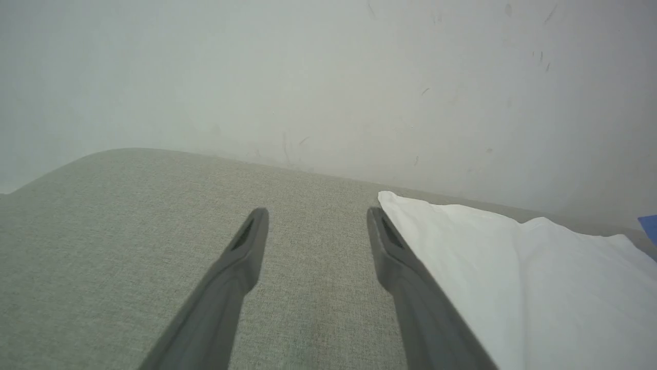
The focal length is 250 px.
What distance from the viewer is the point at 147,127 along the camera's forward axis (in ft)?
1.739

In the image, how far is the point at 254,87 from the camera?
46.3 centimetres

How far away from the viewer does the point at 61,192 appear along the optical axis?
0.273m

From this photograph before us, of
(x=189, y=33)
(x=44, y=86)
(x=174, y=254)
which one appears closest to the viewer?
(x=174, y=254)

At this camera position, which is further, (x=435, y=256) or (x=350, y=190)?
(x=350, y=190)

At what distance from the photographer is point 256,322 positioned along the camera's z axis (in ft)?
0.549

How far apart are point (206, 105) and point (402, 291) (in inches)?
20.53

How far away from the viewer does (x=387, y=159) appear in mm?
505

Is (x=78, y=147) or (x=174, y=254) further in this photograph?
(x=78, y=147)

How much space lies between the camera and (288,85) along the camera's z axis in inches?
17.85

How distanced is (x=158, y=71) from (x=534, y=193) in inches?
30.35

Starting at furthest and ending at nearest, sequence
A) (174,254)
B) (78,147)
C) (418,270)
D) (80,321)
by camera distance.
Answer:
(78,147)
(174,254)
(80,321)
(418,270)

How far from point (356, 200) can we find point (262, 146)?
0.278 metres

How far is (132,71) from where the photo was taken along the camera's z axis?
470mm

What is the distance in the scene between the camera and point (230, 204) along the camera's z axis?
277mm

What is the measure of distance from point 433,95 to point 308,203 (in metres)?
0.299

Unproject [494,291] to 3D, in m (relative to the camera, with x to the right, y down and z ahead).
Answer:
(0.143, 0.095, 0.213)

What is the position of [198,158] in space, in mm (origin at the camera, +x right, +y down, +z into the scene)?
(-191, -32, 383)

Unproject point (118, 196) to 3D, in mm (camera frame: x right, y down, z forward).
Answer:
(-225, 18, 272)

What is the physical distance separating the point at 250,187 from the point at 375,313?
0.672ft

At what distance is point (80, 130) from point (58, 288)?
0.558 metres

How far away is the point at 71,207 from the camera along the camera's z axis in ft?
0.817

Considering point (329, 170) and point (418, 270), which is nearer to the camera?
point (418, 270)
